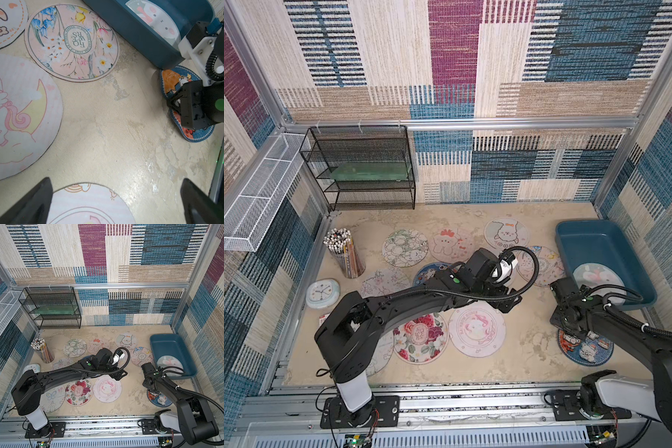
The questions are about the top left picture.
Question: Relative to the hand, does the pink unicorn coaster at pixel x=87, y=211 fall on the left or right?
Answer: left

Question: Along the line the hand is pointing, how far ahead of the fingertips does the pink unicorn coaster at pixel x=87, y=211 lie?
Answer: 0.046 metres

